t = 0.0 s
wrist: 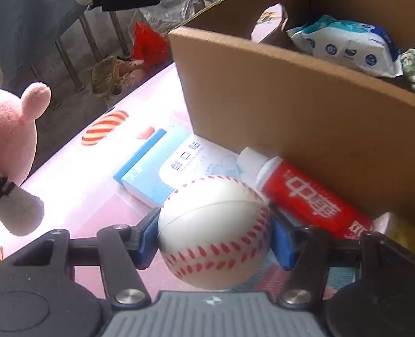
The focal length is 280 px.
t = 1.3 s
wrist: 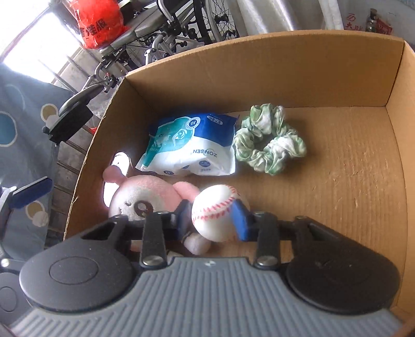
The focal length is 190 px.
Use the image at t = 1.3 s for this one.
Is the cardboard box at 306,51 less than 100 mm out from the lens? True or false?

false

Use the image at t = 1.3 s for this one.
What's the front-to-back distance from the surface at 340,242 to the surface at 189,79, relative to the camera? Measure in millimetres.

172 mm

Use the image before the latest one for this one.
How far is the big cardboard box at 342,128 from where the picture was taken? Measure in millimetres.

129 mm

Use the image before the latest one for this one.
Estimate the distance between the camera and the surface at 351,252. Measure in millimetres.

87 mm

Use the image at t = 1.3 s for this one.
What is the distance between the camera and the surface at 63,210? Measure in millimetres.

1138 mm

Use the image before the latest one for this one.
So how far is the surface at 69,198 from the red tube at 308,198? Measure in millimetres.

217 mm

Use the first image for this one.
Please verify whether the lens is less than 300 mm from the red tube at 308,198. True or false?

true

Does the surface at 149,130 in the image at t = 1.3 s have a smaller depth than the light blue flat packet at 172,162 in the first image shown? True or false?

false

